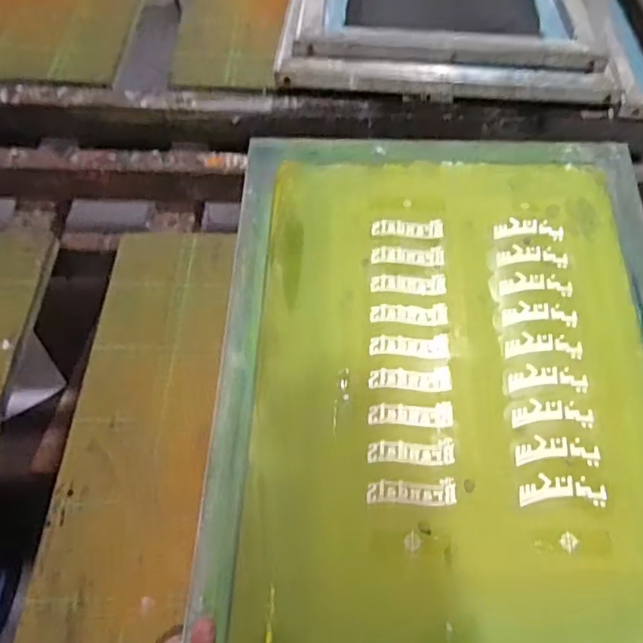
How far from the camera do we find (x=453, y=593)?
47.6 cm

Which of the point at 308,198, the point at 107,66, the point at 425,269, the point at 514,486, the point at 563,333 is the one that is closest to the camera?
the point at 514,486

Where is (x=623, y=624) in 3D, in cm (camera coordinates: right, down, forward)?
(27.4, 27.4, 43.8)

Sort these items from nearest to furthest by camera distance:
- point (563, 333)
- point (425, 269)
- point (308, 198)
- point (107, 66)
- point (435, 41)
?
point (563, 333)
point (425, 269)
point (308, 198)
point (435, 41)
point (107, 66)

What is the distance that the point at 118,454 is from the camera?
2.174 ft

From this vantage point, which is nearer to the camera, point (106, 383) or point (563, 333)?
point (563, 333)

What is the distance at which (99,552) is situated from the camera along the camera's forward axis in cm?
59.5

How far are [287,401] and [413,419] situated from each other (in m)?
0.135

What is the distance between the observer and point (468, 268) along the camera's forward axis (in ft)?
2.245

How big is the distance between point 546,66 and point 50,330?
1.219m

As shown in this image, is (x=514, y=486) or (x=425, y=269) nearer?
(x=514, y=486)

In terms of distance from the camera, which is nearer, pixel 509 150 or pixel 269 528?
pixel 269 528

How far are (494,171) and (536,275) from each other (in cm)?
17.1

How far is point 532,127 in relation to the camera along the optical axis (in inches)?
36.34

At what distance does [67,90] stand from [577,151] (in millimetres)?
755

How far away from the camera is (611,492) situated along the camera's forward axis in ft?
1.666

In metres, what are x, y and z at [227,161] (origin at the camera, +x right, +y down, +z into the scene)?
(-0.122, -0.216, 0.888)

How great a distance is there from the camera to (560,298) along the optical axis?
0.647m

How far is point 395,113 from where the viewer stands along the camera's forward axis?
3.023 feet

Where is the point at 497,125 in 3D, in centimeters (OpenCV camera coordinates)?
(28.4, -30.2, 92.3)

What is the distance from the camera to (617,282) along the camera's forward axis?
642mm

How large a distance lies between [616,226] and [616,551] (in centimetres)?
41.4

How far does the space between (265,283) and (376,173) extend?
8.59 inches
